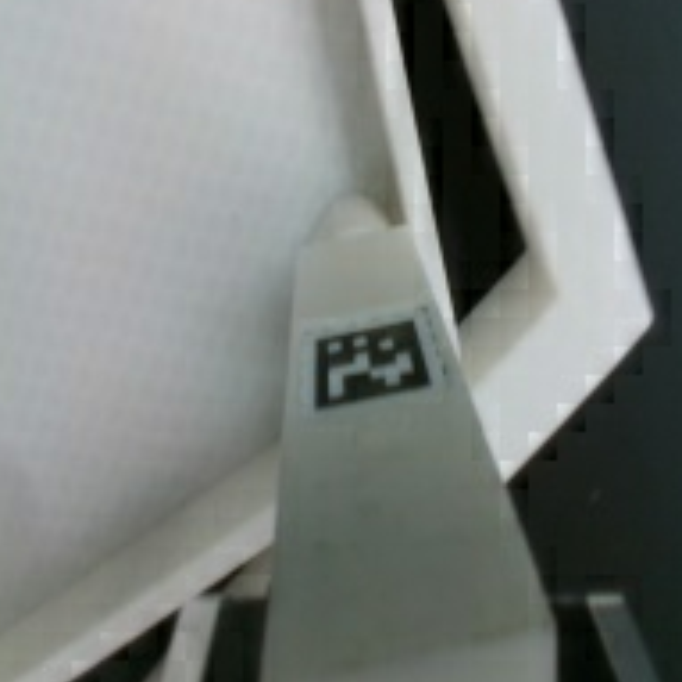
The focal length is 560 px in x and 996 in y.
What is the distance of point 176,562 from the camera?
6.03 inches

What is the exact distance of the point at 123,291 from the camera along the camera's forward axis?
0.182 m

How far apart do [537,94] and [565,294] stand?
33 millimetres

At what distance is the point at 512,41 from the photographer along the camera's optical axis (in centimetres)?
14.3

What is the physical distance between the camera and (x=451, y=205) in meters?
0.178

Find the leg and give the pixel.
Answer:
[387,483]

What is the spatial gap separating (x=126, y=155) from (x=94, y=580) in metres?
0.083

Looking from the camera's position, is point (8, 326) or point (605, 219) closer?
point (605, 219)

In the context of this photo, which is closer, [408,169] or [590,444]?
[408,169]

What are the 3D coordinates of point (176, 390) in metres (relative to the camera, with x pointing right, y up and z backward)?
(-0.054, -0.009, -0.188)

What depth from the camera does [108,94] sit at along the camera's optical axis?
6.68 inches

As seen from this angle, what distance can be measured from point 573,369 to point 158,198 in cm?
12.7

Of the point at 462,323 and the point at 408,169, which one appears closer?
the point at 408,169

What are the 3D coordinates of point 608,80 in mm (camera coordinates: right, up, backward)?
(83, 45, -172)

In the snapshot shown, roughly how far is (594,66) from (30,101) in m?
0.170

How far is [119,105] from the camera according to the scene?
170 mm

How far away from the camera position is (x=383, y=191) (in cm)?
17.4

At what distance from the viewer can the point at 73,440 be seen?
0.191 meters

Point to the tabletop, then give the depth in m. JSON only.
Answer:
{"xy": [137, 269], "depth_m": 0.180}
